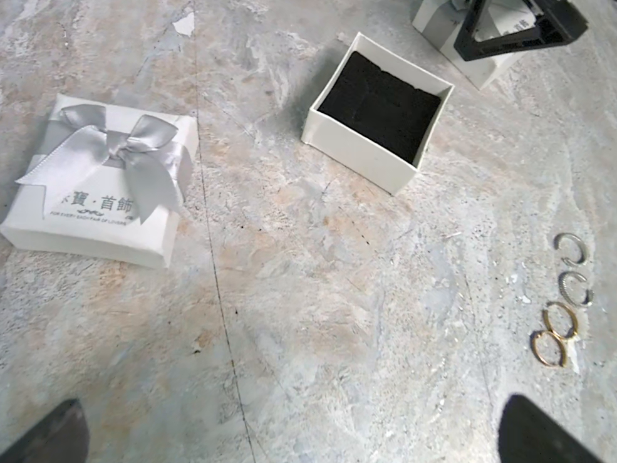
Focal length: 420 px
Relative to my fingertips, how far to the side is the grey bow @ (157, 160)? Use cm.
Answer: left: 6.8cm
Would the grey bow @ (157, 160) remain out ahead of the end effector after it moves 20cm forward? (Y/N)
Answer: N
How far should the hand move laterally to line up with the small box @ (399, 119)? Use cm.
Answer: right: 6.9cm
